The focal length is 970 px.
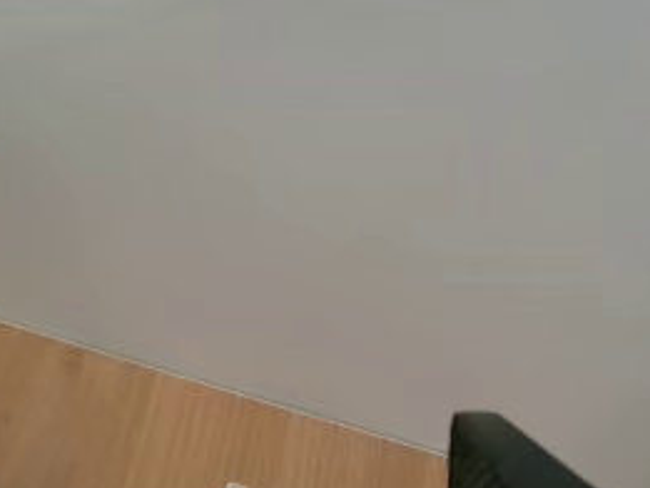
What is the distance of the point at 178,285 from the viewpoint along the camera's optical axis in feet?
1.70

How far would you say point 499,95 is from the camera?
16.01 inches

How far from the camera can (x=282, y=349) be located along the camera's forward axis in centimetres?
53.8

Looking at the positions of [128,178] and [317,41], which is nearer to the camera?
[317,41]

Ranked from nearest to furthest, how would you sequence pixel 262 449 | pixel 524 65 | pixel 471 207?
pixel 524 65
pixel 471 207
pixel 262 449

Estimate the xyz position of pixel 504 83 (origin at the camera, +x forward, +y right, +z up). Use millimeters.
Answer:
(402, 74, 67)

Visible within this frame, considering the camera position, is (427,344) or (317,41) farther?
(427,344)

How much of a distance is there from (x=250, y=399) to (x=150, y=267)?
10.9 centimetres

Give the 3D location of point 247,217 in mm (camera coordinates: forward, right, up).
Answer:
(476, -38, 13)

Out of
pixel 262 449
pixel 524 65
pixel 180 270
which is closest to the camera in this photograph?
pixel 524 65

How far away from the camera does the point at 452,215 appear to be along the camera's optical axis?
0.46 meters

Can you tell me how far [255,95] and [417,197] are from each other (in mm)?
90

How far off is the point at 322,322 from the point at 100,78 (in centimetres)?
17.6

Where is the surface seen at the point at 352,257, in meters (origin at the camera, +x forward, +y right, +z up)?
(0.483, 0.013, -0.006)

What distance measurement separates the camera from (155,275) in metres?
0.52

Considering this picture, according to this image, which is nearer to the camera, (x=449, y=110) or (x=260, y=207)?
(x=449, y=110)

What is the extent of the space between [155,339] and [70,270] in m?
0.06

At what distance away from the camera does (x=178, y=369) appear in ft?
1.85

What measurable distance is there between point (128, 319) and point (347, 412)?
0.14 meters

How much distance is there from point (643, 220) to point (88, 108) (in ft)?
0.85

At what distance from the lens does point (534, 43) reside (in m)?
0.39

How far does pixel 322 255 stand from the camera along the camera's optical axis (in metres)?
0.48

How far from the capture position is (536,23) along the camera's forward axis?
0.38 metres
